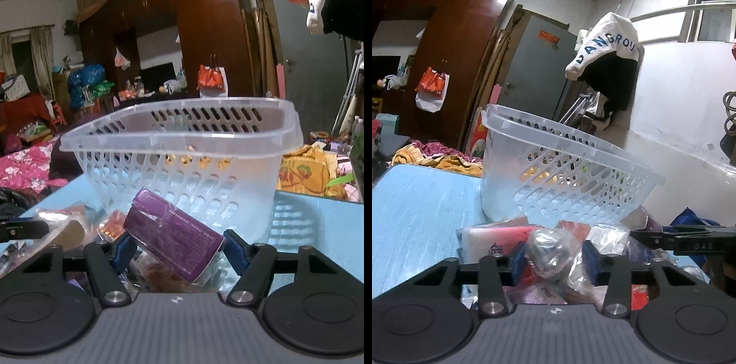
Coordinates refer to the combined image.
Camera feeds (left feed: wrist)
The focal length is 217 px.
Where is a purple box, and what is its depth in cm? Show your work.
Location: (174, 237)
Opposite edges: (155, 257), (183, 212)
Size in the image = sqrt((183 - 155)^2 + (257 - 212)^2) = 53 px
Physical size: about 3.1 cm
Distance from the camera = focal length * physical size / size in the image = 217 * 3.1 / 53 = 12.7 cm
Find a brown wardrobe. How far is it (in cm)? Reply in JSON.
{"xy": [197, 41], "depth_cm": 196.5}
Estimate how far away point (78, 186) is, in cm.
41.5
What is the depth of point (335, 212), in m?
0.23
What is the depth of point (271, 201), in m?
0.20
